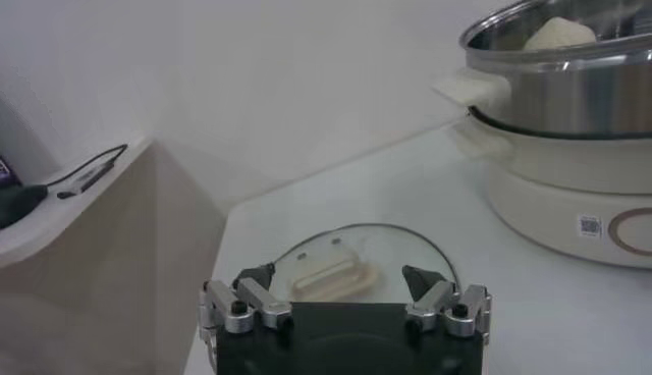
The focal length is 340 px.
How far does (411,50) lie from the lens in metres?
0.620

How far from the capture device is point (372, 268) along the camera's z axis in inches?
15.19

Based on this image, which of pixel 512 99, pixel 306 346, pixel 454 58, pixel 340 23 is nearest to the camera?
pixel 306 346

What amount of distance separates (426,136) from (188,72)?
469 mm

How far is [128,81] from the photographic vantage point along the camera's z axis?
599 mm

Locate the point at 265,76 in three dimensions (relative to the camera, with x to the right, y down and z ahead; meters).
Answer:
(-0.115, -0.207, 0.619)

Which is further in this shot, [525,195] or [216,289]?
[525,195]

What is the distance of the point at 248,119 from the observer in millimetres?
654

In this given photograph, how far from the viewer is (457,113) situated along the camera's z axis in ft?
2.253

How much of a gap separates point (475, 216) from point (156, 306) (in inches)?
31.19

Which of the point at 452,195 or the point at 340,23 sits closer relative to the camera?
the point at 452,195

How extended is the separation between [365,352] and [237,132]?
1.942 feet

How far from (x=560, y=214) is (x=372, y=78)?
419 millimetres

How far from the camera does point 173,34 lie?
0.570 meters

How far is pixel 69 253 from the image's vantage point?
0.747 m

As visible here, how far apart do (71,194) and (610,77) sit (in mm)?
582

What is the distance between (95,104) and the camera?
612mm

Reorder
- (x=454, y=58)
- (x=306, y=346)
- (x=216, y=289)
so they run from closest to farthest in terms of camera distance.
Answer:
(x=306, y=346) < (x=216, y=289) < (x=454, y=58)

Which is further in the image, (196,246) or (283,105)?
(196,246)

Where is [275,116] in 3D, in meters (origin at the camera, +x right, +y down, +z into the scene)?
(-0.102, -0.141, 0.655)

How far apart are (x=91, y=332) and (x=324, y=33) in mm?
927

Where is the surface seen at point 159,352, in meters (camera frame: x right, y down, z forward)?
(-0.469, 0.453, 0.926)

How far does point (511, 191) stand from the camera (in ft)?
1.190
